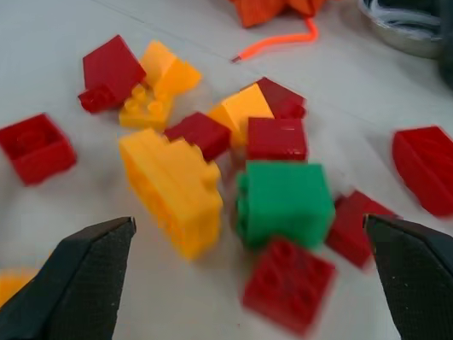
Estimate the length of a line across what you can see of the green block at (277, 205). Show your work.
Actual size: about 4.7 cm
Endpoints: (235, 205), (333, 205)
Size in the image = 333 - 235 = 98 px
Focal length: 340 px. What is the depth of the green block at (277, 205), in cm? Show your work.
Depth = focal length * actual size / size in the image = 340 * 4.7 / 98 = 16.3 cm
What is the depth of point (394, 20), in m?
0.346
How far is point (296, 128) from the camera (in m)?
0.198
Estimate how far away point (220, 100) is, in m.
0.253
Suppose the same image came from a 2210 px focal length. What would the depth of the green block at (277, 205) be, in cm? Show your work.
Depth = focal length * actual size / size in the image = 2210 * 4.7 / 98 = 106.0 cm
